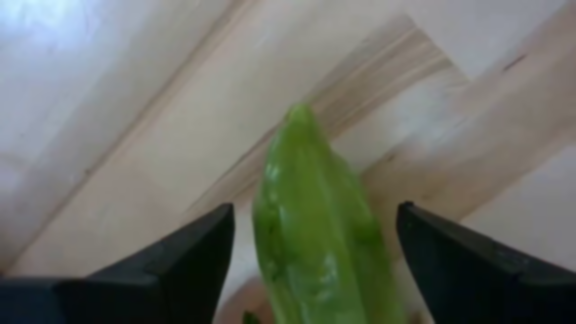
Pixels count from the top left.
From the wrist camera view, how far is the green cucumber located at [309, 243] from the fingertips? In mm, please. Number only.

18

